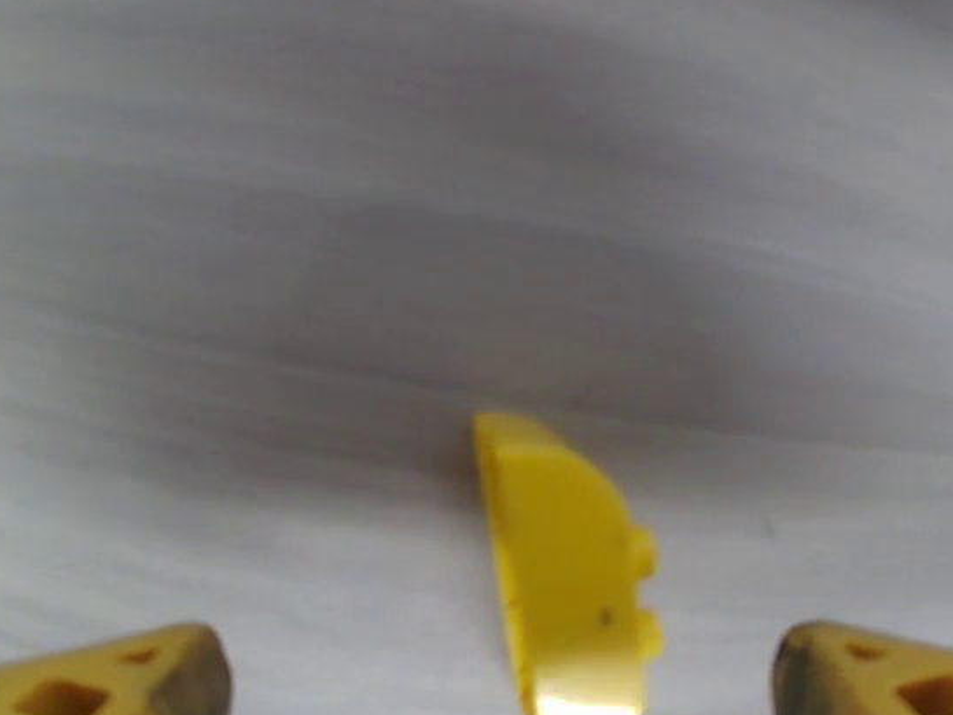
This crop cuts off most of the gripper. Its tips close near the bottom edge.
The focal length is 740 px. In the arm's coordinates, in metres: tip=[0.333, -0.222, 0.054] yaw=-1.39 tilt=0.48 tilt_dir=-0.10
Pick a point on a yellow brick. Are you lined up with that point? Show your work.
Yellow brick: at (567, 600)
Going straight down, the gripper lands at: (462, 565)
Offset right in the image ≈ 0.012 m
Offset up in the image ≈ 0.005 m (measured parallel to the ground, though from here the point appears below the landing spot)
Image right, in the arm's axes = (cos(yaw), sin(yaw)) = (cos(-1.39), sin(-1.39)) = (0.180, -0.984)
Image up, in the arm's axes = (-sin(yaw), cos(yaw)) = (0.984, 0.180)
Move = offset right × image right + offset up × image up = 0.012 × (0.180, -0.984) + 0.005 × (0.984, 0.180) = (0.007, -0.011) m
New position = tip + move = (0.333, -0.222) + (0.007, -0.011) = (0.340, -0.233) m
Distance to move = √(0.007² + (-0.011)²) = 0.013 m
Lined up (within 0.02 m)? 0.013 < 0.02, so yes
